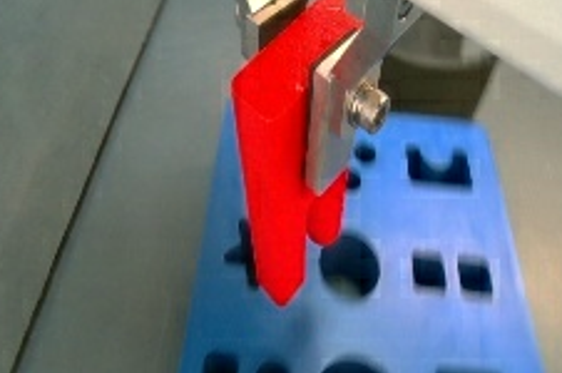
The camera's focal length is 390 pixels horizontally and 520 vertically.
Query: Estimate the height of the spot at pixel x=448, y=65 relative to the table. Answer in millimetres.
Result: 55 mm
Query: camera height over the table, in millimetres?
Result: 289 mm
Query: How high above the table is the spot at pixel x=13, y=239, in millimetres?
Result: 34 mm
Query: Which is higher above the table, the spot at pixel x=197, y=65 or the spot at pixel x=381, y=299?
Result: The spot at pixel x=381, y=299
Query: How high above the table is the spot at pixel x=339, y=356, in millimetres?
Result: 49 mm
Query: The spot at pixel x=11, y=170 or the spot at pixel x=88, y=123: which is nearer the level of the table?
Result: The spot at pixel x=88, y=123
